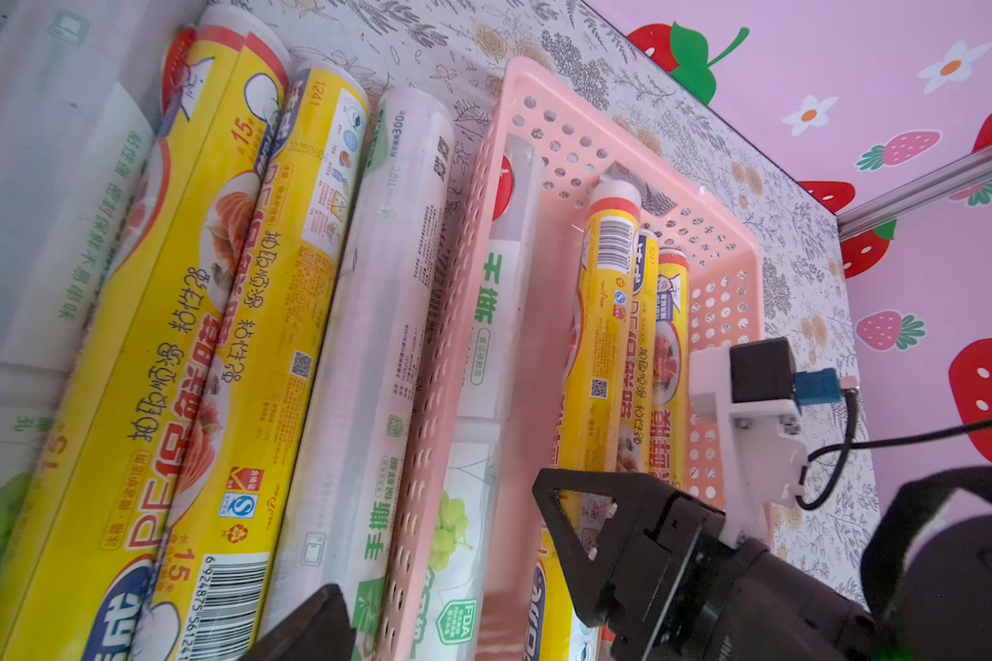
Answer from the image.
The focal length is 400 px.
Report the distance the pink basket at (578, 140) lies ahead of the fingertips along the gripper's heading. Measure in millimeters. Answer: 246 millimeters
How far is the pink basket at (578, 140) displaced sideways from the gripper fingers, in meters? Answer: Right: 0.022 meters
